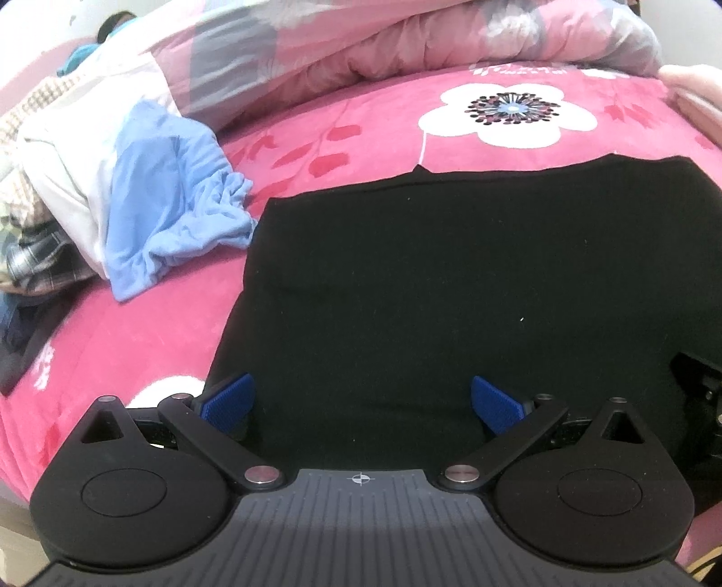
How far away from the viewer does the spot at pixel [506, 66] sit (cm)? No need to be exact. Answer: About 48 centimeters
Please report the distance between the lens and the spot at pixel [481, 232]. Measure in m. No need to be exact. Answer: About 0.21 meters
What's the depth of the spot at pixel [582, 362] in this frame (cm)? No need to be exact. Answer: About 14 centimeters
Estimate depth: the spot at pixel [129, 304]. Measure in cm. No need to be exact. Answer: About 26 centimeters
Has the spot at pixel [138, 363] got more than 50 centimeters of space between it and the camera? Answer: No
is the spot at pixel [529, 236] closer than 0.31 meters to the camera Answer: Yes
